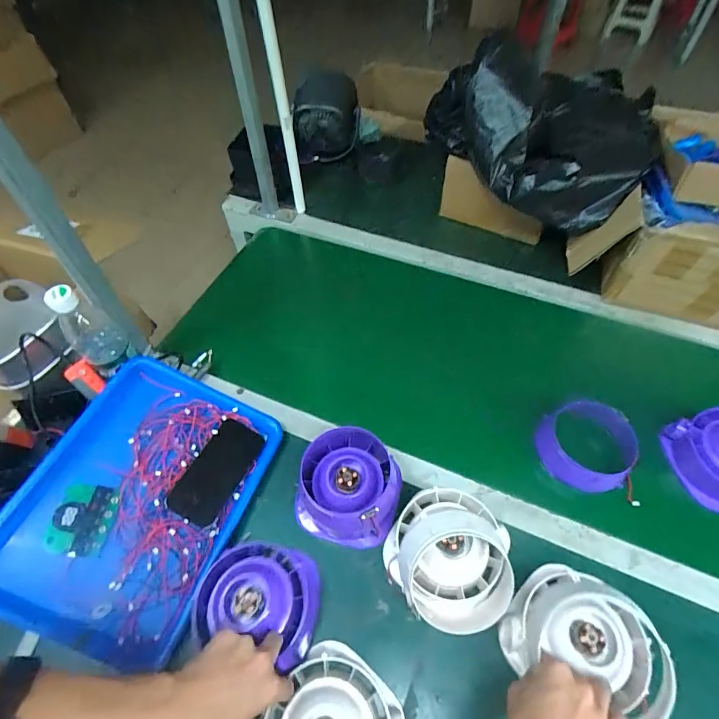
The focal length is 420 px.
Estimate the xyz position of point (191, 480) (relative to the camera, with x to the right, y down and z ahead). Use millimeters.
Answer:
(-232, 167, 580)

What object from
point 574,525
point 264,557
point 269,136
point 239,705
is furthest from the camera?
point 269,136

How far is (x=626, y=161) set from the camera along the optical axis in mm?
740

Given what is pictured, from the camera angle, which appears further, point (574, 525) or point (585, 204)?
point (585, 204)

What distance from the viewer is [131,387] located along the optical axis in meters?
0.609

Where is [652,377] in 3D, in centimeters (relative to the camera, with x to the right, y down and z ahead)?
(55.4, 3.4, 79.4)

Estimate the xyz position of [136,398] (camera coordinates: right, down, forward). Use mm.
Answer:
(-322, 56, 608)

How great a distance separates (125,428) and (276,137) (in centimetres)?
68.6

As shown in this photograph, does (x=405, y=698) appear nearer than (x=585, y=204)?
Yes

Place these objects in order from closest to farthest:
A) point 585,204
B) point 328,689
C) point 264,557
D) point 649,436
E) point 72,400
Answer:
point 328,689 → point 264,557 → point 72,400 → point 585,204 → point 649,436

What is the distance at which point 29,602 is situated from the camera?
18.62 inches

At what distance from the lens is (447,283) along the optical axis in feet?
2.778

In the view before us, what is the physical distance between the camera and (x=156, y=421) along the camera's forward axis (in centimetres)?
60.3

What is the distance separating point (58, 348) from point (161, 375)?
147mm

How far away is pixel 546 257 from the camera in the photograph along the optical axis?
2.851ft

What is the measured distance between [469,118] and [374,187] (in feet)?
0.969

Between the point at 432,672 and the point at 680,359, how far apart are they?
2.206 ft

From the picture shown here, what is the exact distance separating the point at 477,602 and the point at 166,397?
1.629 ft

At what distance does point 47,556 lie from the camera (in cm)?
49.7

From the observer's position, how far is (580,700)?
0.363 meters

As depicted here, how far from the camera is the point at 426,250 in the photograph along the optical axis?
886 mm

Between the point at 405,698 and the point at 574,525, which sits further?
the point at 574,525

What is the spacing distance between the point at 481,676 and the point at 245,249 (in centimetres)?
93.2
